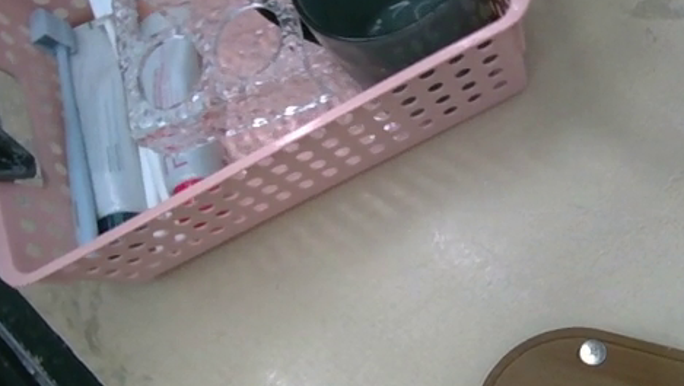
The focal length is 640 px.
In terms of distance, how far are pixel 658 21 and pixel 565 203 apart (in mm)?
113

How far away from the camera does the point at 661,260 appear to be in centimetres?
29.3

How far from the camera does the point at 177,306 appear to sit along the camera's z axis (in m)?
0.41

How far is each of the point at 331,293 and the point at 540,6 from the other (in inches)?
8.05

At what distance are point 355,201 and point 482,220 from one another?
0.255 feet

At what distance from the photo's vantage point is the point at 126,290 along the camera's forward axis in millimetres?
431

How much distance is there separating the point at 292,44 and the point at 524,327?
0.21m

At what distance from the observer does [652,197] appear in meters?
0.30

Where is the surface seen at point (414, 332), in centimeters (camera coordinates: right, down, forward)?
(4.0, 7.6, 34.0)

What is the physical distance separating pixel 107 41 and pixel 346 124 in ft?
0.72

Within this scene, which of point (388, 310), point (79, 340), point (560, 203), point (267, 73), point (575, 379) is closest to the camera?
point (575, 379)

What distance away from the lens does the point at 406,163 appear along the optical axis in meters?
0.37

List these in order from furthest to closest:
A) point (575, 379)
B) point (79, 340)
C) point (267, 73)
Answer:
point (79, 340), point (267, 73), point (575, 379)

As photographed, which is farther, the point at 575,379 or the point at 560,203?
the point at 560,203

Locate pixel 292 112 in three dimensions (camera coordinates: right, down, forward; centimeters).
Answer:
(-2.7, -4.7, 38.9)

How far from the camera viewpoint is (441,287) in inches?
13.38

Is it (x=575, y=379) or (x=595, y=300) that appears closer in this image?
(x=575, y=379)

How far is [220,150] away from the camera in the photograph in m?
0.41

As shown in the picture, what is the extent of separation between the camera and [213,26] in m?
0.42

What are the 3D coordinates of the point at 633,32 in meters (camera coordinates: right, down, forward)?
(0.159, -0.089, 0.331)

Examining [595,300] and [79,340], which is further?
[79,340]

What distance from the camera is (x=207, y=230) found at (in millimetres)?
374

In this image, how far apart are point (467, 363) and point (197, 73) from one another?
0.24 meters
